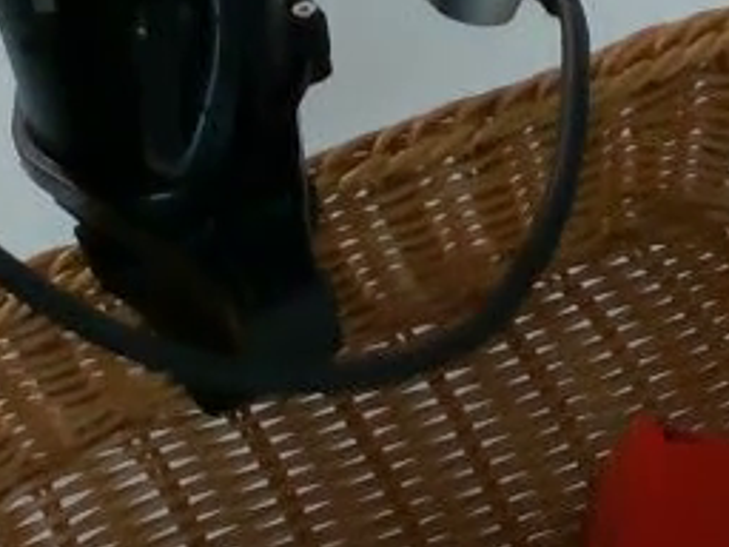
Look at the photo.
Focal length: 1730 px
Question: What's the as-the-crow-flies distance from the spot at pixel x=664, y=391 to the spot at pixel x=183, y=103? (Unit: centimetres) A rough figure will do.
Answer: Around 24 centimetres.

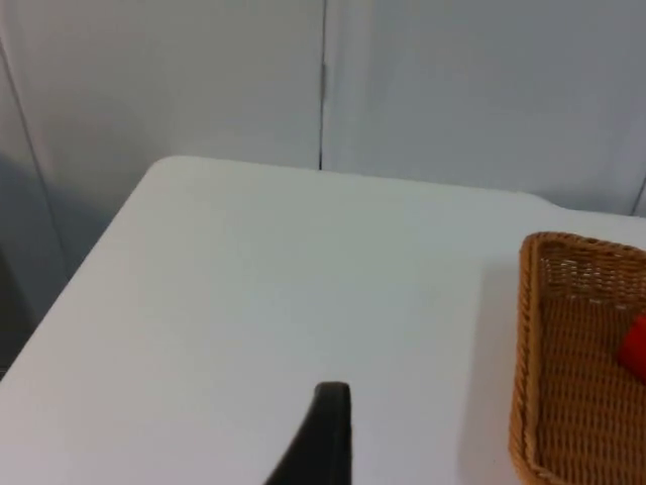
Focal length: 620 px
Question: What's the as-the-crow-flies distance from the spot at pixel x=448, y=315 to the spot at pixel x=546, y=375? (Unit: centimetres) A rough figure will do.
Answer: Around 11 centimetres.

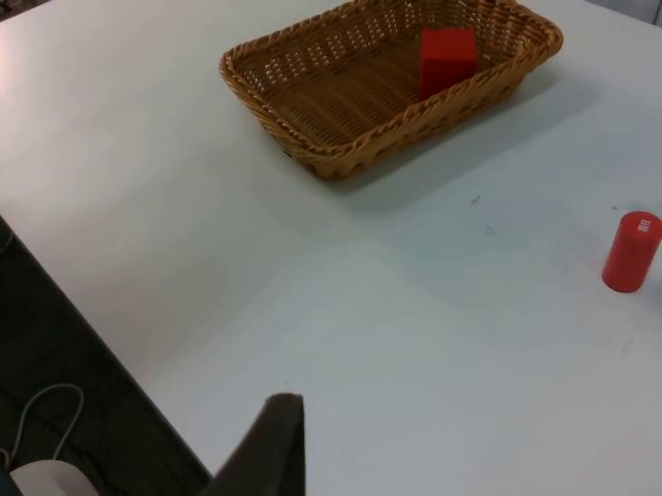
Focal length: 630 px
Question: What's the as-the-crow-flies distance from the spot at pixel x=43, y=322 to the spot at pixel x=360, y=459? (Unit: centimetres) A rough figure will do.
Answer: Around 123 centimetres.

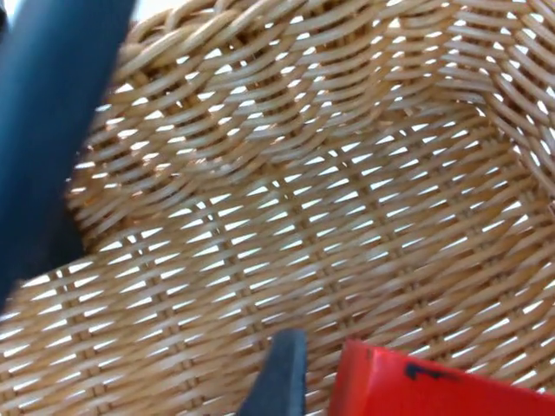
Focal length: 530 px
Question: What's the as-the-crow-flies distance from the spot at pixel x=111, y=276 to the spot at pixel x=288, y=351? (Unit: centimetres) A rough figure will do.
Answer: Around 10 centimetres.

